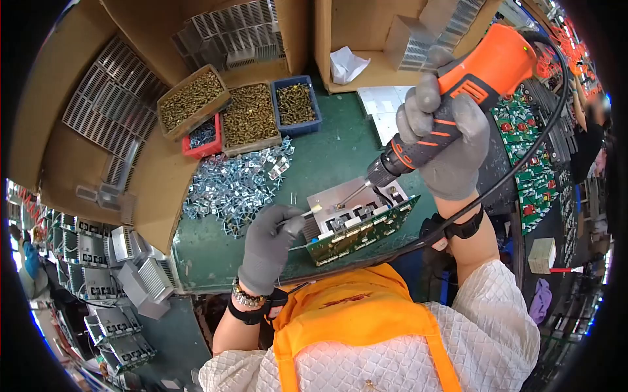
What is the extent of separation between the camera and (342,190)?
12.99 inches

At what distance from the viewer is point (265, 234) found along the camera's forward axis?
0.873 feet

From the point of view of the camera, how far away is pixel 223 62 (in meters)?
0.46

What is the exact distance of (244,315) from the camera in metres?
0.26

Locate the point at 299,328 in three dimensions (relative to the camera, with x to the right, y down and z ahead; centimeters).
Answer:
(-1.9, 18.2, 21.6)

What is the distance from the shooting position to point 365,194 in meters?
0.32

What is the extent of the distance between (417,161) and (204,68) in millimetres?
508

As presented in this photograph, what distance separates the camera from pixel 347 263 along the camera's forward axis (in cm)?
39.9

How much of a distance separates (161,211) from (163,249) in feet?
0.45

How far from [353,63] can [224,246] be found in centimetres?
57.0

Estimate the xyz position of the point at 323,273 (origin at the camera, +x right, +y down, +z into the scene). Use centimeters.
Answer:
(1.9, 17.8, 39.8)

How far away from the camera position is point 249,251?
0.871 ft

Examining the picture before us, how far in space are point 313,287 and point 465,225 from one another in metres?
0.37

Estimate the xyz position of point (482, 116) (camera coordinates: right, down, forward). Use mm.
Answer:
(123, -53, 101)

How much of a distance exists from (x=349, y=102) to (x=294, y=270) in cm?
42.4

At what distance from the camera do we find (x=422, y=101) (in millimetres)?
127

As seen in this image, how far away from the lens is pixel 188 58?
1.241ft
